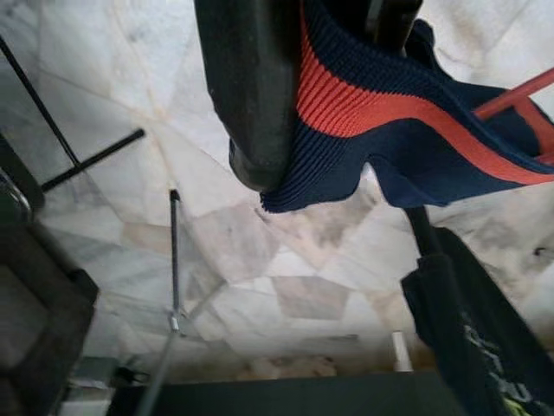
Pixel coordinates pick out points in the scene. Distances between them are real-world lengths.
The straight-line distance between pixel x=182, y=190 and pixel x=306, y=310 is 618 millimetres.
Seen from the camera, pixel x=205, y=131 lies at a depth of 850 millimetres.
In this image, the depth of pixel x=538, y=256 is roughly 1003 millimetres.
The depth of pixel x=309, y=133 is 66 millimetres.
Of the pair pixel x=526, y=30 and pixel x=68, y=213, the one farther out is pixel x=68, y=213.
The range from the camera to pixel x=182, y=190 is 956 millimetres.
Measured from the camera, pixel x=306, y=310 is 1234 millimetres away.
